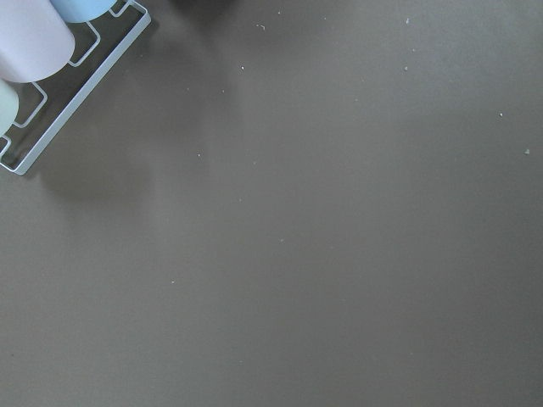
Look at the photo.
[request] In this picture, how far from the camera is the surface at <510, 326>?
[reply] ~38.9 centimetres
[request] What's the distance from my viewpoint to the surface at <368, 285>?
[reply] ~39.8 centimetres
[request] How far does the surface at <318, 40> lie from the point of view of this shot?
[reply] ~45.0 centimetres
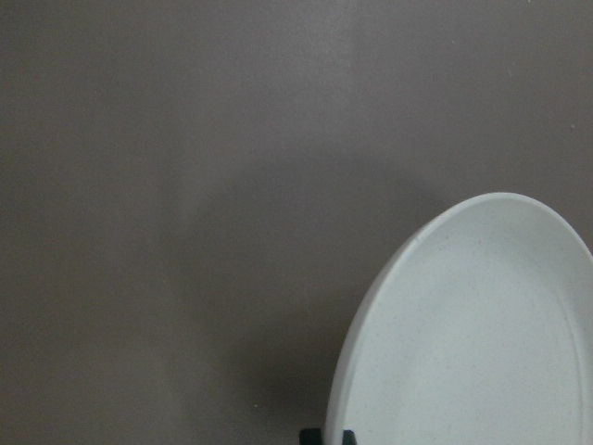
[request] In this picture, how far from the camera is the surface at <317, 56>?
[reply] ~27.1 centimetres
[request] What's the distance from my viewpoint to the surface at <384, 236>?
[reply] ~27.1 centimetres
[request] How far does the surface at <245, 162> lie from the point of view of this shot?
[reply] ~24.8 centimetres
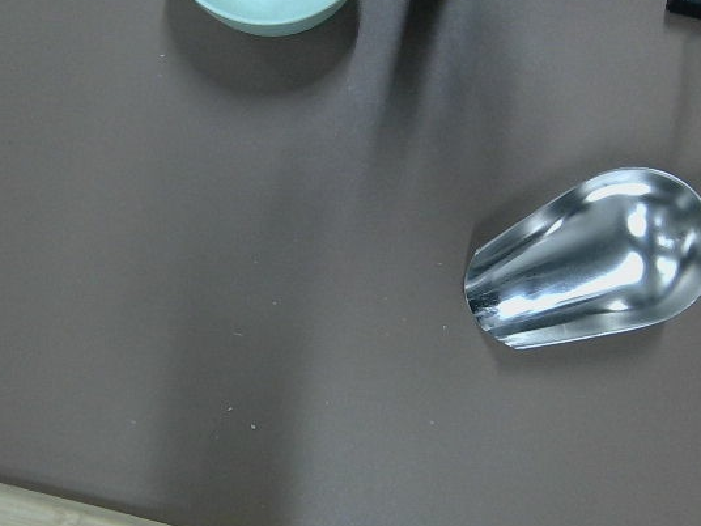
[request] In this picture, how far from the camera is the surface at <391, 190>?
[reply] ~41.1 centimetres
[request] What's the distance from my viewpoint to the surface at <619, 211>?
[reply] ~37.7 centimetres
[request] How far does the surface at <5, 267> lie from the point of view of this shot?
[reply] ~40.3 centimetres
